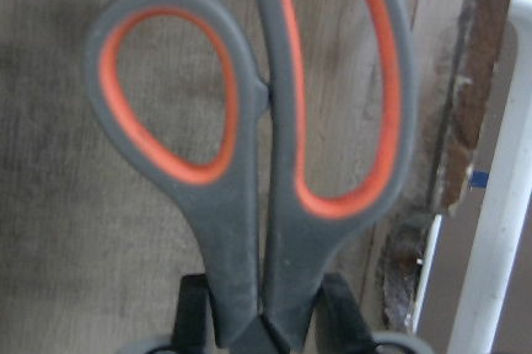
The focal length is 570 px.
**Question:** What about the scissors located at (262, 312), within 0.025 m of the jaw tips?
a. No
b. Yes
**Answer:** b.

